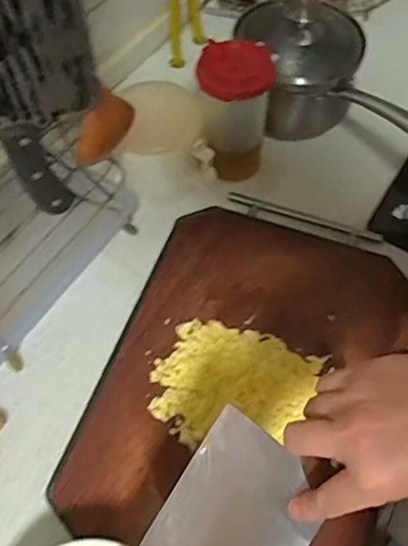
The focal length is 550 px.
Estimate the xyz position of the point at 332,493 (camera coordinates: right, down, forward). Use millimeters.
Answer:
(72, 122, 315)

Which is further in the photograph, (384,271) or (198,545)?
(384,271)

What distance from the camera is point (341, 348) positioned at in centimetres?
59.0

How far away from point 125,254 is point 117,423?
0.20 metres

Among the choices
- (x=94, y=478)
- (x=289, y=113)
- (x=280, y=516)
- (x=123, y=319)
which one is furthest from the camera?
(x=289, y=113)

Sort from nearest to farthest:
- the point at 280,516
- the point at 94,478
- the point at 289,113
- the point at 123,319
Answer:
the point at 280,516 → the point at 94,478 → the point at 123,319 → the point at 289,113

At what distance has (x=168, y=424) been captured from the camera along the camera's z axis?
0.56 meters

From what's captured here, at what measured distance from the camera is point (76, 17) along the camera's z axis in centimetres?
40.4

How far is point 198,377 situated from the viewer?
57.4cm

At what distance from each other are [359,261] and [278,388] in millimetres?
185

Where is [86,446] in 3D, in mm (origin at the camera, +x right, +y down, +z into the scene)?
(-114, 167, 564)

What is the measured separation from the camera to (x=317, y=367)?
57.6 centimetres

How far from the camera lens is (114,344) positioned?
2.028 ft

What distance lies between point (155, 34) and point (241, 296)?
0.44 metres

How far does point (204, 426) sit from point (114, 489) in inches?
3.91

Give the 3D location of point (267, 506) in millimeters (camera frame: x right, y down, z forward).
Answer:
(41, 147, 364)

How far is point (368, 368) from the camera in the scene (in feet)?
1.06

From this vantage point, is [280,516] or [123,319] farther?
[123,319]

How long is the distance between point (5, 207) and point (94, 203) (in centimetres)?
9.7

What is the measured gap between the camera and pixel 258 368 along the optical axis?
1.864 ft

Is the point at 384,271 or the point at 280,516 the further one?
the point at 384,271

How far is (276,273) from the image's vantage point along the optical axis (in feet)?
2.09

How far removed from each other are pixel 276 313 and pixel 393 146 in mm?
311
